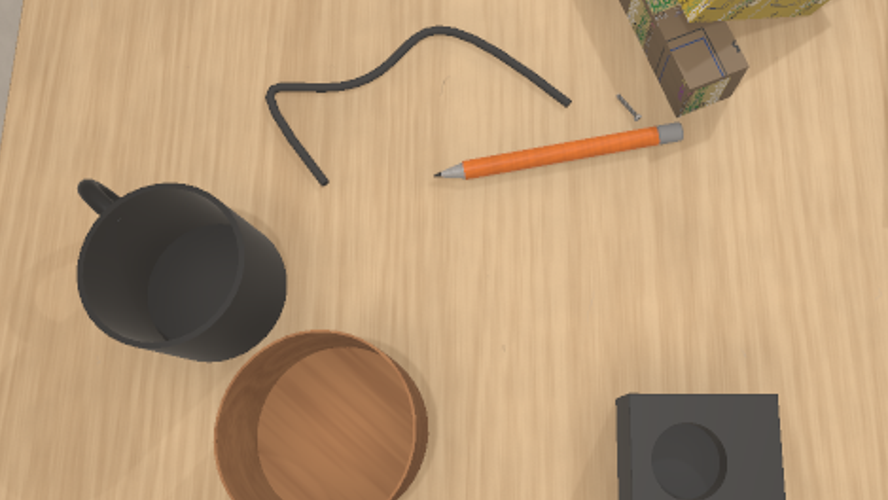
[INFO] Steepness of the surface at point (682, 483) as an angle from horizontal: 0°
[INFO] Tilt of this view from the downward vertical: 13°
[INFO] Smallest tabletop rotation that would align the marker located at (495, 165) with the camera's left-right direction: 9°
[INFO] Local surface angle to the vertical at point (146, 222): 0°
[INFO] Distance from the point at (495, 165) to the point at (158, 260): 20.1 centimeters
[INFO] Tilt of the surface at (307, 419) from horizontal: 0°
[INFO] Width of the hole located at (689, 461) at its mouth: 3.6 centimeters
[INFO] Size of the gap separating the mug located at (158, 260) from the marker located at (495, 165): 9.9 centimeters
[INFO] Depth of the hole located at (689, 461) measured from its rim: 1.7 centimeters
